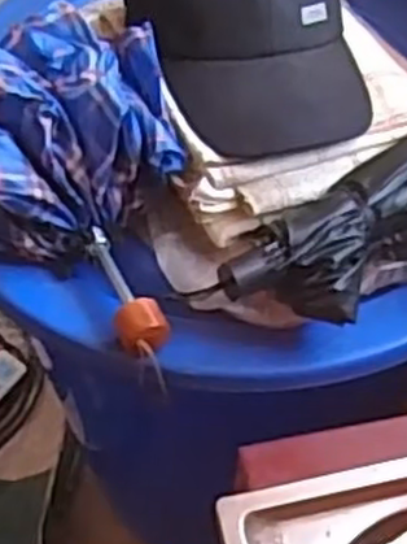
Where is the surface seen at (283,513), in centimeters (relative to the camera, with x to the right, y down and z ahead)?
(6.0, 18.2, 70.9)

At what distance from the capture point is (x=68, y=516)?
4.245 feet

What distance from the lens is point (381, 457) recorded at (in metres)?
0.734

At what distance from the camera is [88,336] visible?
2.534 ft

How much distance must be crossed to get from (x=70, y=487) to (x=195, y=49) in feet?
2.432

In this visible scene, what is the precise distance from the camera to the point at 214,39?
794 millimetres

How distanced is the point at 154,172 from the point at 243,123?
0.265 feet

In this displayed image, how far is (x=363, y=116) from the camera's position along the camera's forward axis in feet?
2.597

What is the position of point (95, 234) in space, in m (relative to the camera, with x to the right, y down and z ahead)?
(-0.089, -0.031, 0.794)

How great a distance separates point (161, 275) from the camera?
769 millimetres

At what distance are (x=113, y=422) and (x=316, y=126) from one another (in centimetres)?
50.3

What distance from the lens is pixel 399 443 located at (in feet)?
2.426

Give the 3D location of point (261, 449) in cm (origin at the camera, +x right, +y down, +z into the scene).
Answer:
(4.4, 13.7, 72.7)

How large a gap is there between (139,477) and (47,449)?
297mm

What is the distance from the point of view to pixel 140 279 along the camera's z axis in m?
0.764

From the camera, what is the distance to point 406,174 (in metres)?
0.756

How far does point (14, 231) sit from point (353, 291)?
28.0cm
